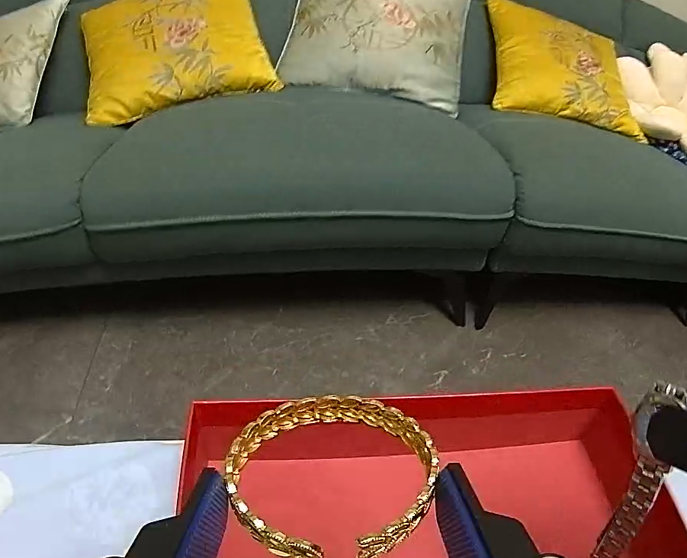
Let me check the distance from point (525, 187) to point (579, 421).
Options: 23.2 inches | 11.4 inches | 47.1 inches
23.2 inches
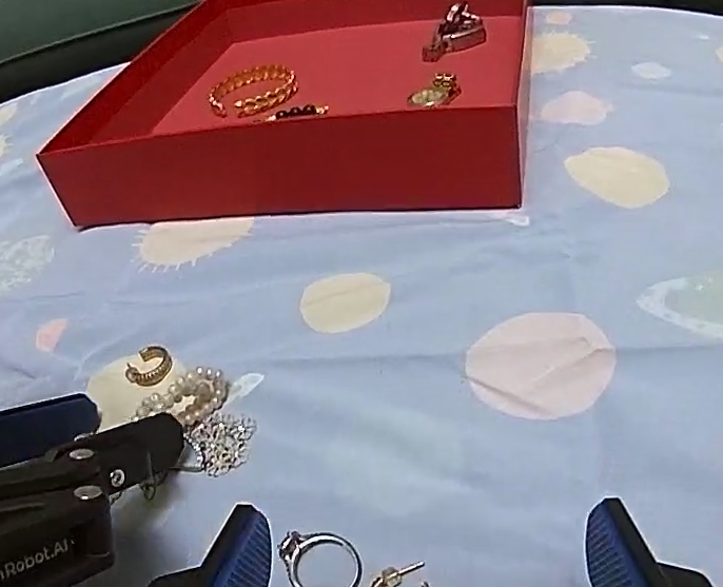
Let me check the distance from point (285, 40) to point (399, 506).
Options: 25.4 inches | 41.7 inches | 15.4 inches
15.4 inches
